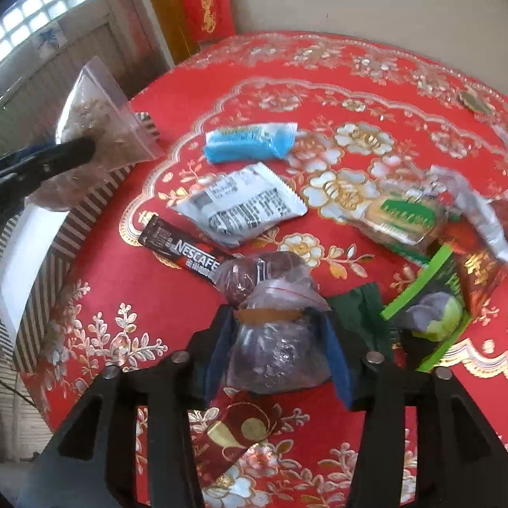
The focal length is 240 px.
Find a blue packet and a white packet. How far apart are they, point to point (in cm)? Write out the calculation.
Blue packet: pixel (247, 143), depth ~ 18.4 cm
White packet: pixel (244, 207), depth ~ 15.8 cm
Gap in the image plane ~ 6.1 cm
Depth gap = 18.4 - 15.8 = 2.6 cm
Distance = sqrt(gap in the image plane**2 + depth gap**2) = sqrt(6.1**2 + 2.6**2) = 6.6 cm
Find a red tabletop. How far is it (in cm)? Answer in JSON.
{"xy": [357, 98], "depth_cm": 23.5}
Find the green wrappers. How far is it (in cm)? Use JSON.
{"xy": [431, 313], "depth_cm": 10.3}
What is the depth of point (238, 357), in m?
0.098
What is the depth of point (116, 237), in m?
0.188
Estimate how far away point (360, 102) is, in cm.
23.1
